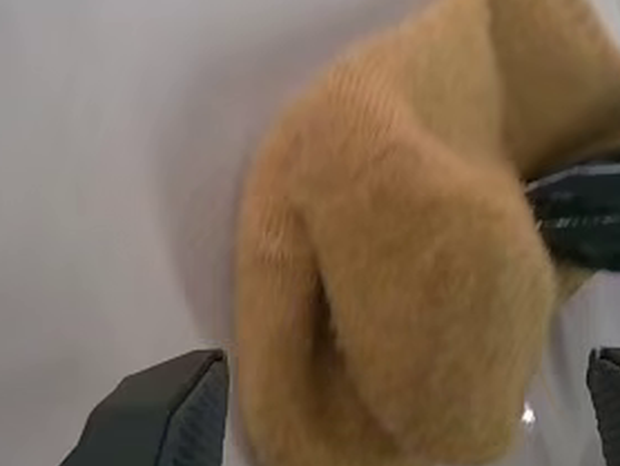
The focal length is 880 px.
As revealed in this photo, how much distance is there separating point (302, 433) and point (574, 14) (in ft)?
0.430

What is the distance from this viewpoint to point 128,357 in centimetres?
11.8

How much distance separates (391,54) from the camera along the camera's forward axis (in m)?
0.164

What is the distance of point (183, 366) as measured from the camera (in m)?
0.104

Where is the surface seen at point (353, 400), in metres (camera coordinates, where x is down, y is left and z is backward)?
(0.028, -0.007, -0.144)

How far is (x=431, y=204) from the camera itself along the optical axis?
135 mm

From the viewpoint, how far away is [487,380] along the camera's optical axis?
13.5 centimetres

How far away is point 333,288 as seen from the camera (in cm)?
13.9

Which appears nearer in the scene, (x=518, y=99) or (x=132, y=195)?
(x=132, y=195)

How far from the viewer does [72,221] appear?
11.6 centimetres

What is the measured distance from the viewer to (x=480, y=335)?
0.133m

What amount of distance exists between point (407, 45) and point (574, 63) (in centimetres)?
6.5

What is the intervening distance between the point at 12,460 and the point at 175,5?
0.076m

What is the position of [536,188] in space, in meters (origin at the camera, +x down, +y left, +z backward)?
(-0.011, -0.057, -0.223)

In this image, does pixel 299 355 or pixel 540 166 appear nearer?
pixel 299 355

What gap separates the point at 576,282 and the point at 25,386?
0.576 ft

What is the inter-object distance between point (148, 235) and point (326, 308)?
0.033 m

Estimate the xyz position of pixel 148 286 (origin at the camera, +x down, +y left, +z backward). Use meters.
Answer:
(0.008, 0.023, -0.124)

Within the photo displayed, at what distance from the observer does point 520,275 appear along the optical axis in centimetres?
13.3

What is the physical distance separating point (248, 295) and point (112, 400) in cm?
4.5
